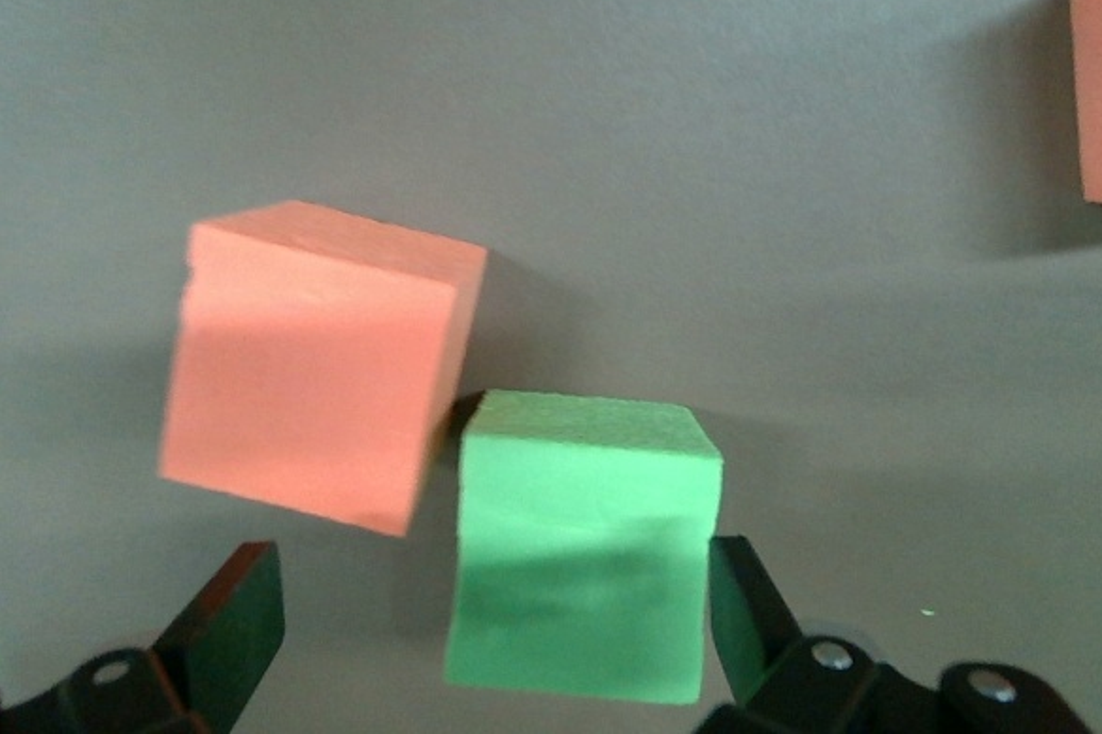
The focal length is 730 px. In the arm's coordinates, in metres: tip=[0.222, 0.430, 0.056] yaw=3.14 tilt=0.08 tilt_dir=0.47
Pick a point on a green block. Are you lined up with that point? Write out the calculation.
Green block: pixel (589, 493)
Spot straight below the gripper: (497, 549)
Offset right in the image ≈ 0.021 m
Offset up in the image ≈ 0.012 m
Image right, in the arm's axes = (cos(yaw), sin(yaw)) = (cos(3.14), sin(3.14)) = (-1.000, 0.002)
Image up, in the arm's axes = (-sin(yaw), cos(yaw)) = (-0.002, -1.000)
Move = offset right × image right + offset up × image up = 0.021 × (-1.000, 0.002) + 0.012 × (-0.002, -1.000) = (-0.021, -0.012) m
New position = tip + move = (0.222, 0.430) + (-0.021, -0.012) = (0.201, 0.418) m
Length of the move = √((-0.021)² + (-0.012)²) = 0.024 m
Lined up (within 0.02 m)? 0.024 ≥ 0.02, so no
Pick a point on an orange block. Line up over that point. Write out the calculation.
Orange block: pixel (321, 348)
Spot straight below the gripper: (497, 549)
Offset right in the image ≈ -0.038 m
Offset up in the image ≈ 0.046 m
Image right, in the arm's axes = (cos(yaw), sin(yaw)) = (cos(3.14), sin(3.14)) = (-1.000, 0.002)
Image up, in the arm's axes = (-sin(yaw), cos(yaw)) = (-0.002, -1.000)
Move = offset right × image right + offset up × image up = -0.038 × (-1.000, 0.002) + 0.046 × (-0.002, -1.000) = (0.038, -0.046) m
New position = tip + move = (0.222, 0.430) + (0.038, -0.046) = (0.260, 0.384) m
Length of the move = √(0.038² + (-0.046)²) = 0.060 m
Lined up to begin with (within 0.02 m)? 0.060 ≥ 0.02, so no
